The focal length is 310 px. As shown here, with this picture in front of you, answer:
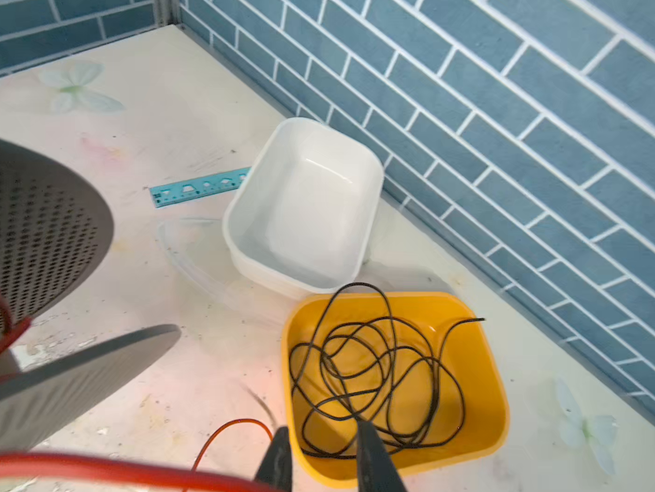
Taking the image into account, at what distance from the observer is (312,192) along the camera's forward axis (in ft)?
1.595

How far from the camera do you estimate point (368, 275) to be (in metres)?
0.445

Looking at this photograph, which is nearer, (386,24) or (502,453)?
(502,453)

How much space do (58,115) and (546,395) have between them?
0.756 meters

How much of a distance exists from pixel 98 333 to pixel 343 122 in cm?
44.5

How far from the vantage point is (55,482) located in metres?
0.251

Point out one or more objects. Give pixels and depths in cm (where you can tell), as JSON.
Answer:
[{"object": "blurred orange strand", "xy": [60, 467]}, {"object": "white tub", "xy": [302, 209], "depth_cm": 46.6}, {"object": "yellow tub", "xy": [399, 467]}]

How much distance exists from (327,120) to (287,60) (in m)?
0.109

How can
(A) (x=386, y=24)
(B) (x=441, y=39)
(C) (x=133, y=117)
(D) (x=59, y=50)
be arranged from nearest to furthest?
(B) (x=441, y=39), (A) (x=386, y=24), (C) (x=133, y=117), (D) (x=59, y=50)

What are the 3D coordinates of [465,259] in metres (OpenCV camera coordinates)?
(0.229, 0.023, 0.532)

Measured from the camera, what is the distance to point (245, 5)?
1.727 feet

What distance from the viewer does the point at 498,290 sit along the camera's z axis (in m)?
0.519

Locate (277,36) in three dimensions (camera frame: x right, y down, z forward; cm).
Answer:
(-8.2, -31.6, 52.4)

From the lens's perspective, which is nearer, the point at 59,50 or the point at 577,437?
the point at 577,437

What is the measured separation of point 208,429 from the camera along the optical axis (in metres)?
0.301

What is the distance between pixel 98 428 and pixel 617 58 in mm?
585

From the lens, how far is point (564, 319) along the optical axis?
0.506 metres

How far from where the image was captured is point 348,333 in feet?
1.275
